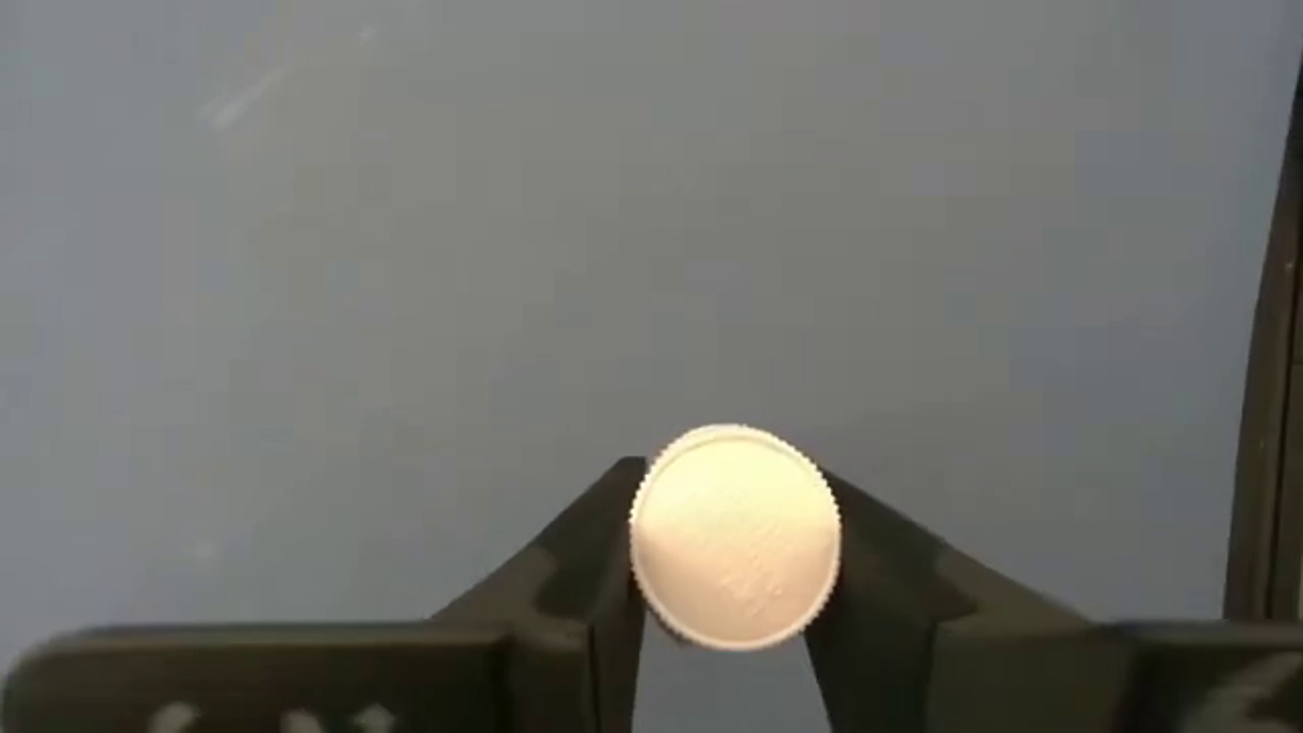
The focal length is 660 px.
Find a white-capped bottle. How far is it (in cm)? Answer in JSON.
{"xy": [735, 538], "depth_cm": 7.6}
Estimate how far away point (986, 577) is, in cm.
6.6
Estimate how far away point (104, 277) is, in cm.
13.5
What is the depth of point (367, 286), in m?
0.141
